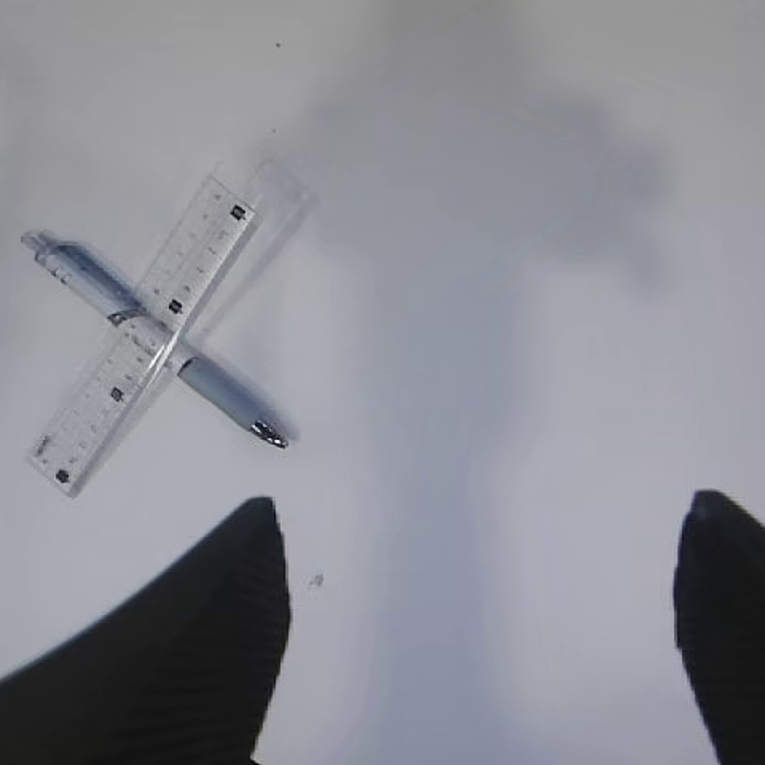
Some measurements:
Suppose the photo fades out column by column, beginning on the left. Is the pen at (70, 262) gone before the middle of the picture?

yes

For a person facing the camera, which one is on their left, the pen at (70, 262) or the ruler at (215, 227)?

the ruler

